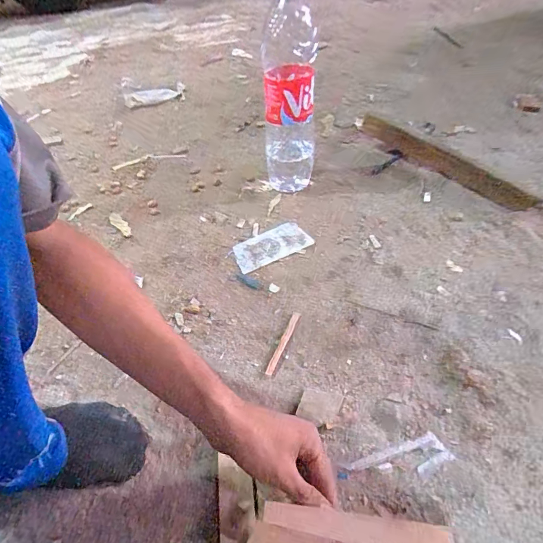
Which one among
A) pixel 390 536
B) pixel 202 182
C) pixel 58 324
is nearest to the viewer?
pixel 390 536

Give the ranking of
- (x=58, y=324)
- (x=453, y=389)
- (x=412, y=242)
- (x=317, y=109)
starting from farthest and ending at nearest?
(x=317, y=109)
(x=412, y=242)
(x=58, y=324)
(x=453, y=389)

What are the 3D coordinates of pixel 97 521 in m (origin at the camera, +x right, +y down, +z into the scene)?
(-0.177, 0.256, 0.362)

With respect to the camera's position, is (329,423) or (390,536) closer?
(390,536)

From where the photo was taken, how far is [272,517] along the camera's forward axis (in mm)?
300

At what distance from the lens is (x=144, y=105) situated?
1172 mm

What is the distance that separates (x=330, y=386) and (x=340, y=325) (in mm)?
103

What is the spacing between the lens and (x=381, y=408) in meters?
0.471

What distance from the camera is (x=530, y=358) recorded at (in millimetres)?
521

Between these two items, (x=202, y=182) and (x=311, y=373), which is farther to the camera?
(x=202, y=182)

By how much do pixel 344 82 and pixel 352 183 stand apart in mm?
492

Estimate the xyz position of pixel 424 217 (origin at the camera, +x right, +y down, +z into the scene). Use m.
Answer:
(0.266, -0.090, 0.750)

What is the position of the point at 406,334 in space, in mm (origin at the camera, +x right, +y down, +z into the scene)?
(183, 89, 558)

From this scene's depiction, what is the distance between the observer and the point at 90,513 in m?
0.367

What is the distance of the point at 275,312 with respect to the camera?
57.4 cm

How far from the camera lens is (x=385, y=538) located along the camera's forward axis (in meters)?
0.291

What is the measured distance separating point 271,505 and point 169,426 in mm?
183

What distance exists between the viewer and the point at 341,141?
960 millimetres

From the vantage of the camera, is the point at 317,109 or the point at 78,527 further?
the point at 317,109

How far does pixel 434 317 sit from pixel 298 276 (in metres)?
0.201

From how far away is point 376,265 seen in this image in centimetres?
65.0

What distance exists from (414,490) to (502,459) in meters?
0.106

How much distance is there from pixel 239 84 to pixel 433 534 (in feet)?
4.275
